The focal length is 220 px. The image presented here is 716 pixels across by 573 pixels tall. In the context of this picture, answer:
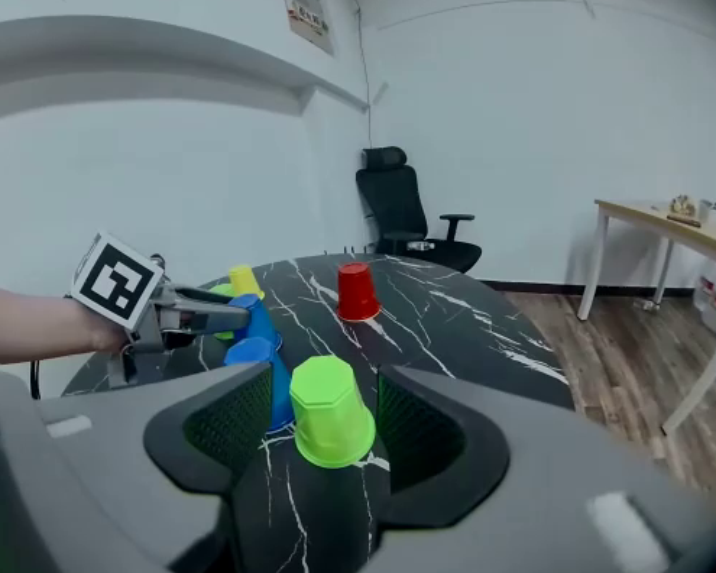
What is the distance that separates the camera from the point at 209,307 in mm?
206

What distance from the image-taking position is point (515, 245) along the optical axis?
4.657 ft

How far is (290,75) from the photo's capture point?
26.09 inches

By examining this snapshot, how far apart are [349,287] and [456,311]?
17.2 cm

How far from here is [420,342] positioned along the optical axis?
289 mm

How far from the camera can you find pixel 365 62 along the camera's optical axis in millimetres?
1089

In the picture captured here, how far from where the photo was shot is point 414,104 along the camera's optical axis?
3.930ft

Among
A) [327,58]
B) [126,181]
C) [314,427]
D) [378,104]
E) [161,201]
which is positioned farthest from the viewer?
[378,104]

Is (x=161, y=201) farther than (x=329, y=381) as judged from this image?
Yes

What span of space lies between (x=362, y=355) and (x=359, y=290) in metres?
0.098

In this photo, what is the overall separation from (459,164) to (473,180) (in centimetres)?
14.6

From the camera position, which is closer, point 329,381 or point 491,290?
point 329,381

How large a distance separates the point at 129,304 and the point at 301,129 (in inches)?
44.58

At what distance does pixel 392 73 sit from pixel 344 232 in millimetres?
1226

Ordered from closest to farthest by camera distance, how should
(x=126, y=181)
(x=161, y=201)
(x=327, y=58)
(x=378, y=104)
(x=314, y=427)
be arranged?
(x=314, y=427) < (x=126, y=181) < (x=161, y=201) < (x=327, y=58) < (x=378, y=104)

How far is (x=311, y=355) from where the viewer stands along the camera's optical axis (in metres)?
0.285

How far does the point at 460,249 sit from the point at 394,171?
0.679 metres

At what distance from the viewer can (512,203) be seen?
129.3 centimetres

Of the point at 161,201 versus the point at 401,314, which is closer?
the point at 401,314

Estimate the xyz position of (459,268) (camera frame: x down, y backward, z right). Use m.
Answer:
(-0.089, -1.146, 0.548)

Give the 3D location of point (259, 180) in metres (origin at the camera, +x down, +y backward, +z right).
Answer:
(-0.426, -0.750, -0.390)

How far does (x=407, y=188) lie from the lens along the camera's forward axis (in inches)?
55.91

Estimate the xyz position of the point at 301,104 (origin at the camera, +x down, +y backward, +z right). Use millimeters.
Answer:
(-918, -852, -260)
